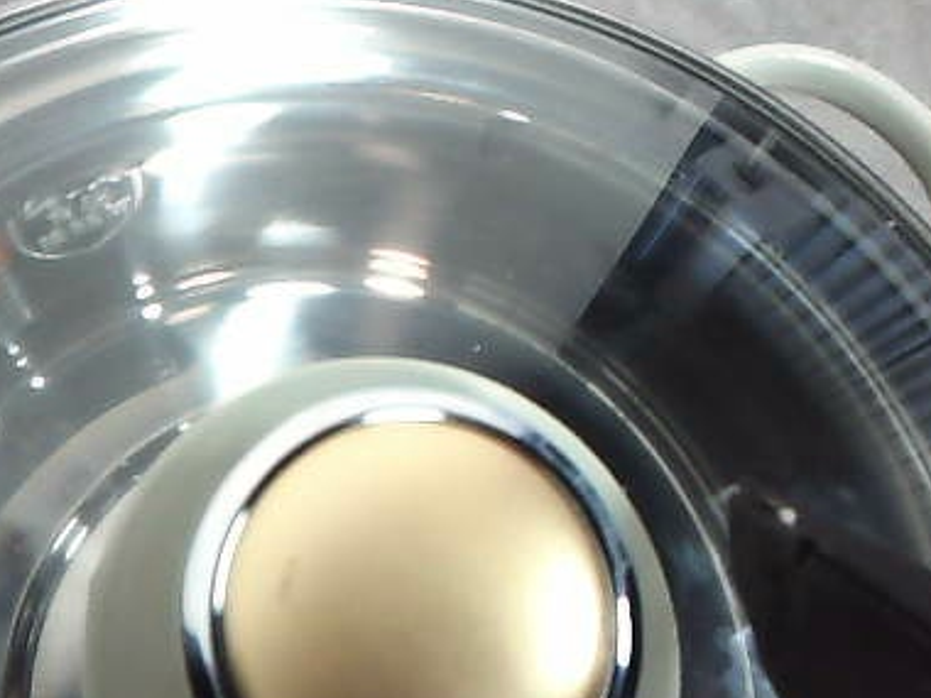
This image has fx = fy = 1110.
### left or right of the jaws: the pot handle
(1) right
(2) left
1

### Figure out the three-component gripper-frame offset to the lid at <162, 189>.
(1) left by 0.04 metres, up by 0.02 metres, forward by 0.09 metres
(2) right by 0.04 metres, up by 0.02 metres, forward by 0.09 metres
1

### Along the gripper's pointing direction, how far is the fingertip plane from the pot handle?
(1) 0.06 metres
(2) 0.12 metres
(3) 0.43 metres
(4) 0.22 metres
2

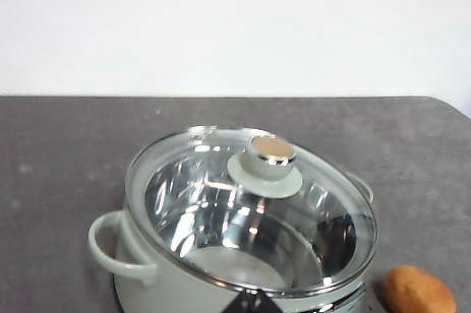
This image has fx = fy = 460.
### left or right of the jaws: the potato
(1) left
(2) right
2

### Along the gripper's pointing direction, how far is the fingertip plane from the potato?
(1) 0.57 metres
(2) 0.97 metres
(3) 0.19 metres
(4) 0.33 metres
4

